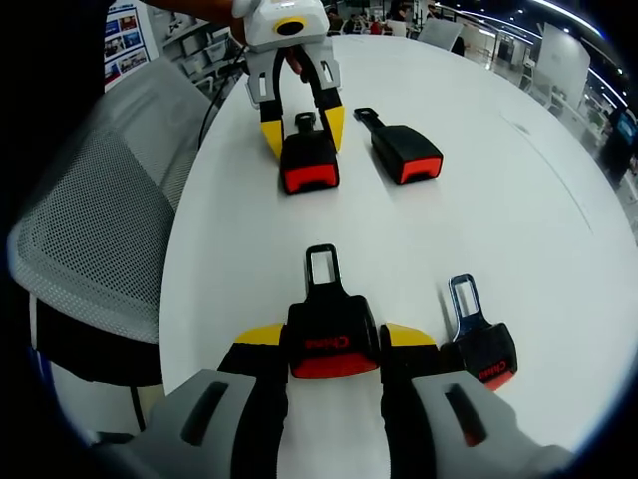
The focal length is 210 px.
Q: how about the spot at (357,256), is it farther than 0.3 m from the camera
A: no
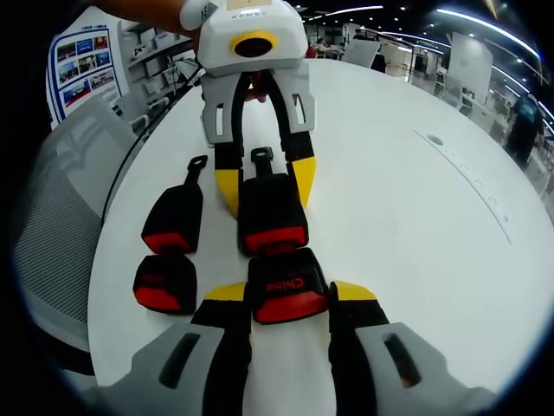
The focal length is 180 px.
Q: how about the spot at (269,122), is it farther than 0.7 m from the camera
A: no
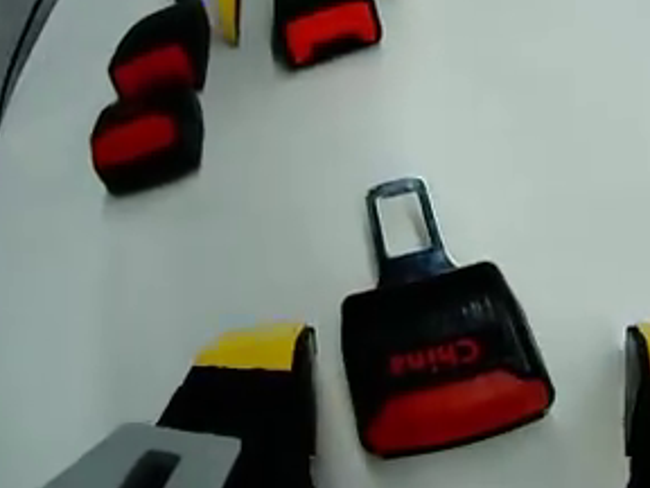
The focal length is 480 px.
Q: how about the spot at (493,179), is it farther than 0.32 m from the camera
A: no
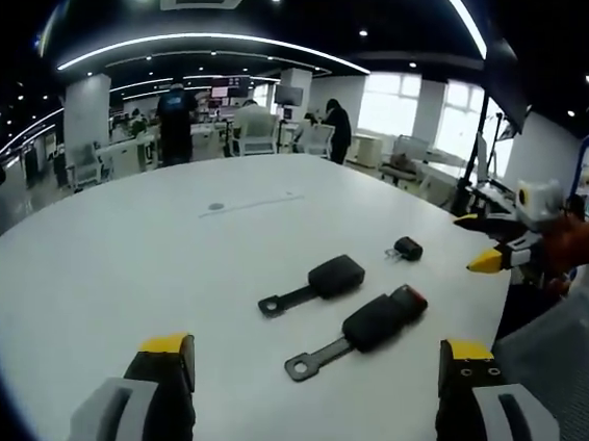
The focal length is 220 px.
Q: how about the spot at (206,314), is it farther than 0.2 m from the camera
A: yes
